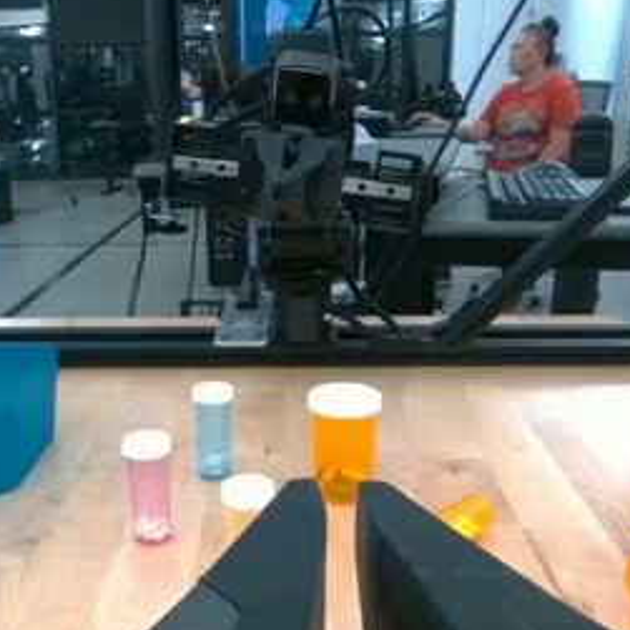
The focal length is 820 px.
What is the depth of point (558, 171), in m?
1.47
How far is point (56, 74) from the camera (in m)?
5.11
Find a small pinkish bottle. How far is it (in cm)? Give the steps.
Position in the image: (146, 445)
Edges: (145, 430), (148, 543)
Apparent span = √((148 − 145)² + (543 − 430)²) = 113 px
True span ≈ 6.5 cm
Distance = focal length × true span / apparent span = 820 × 6.5 / 113 = 47.2 cm
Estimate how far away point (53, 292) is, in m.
4.29
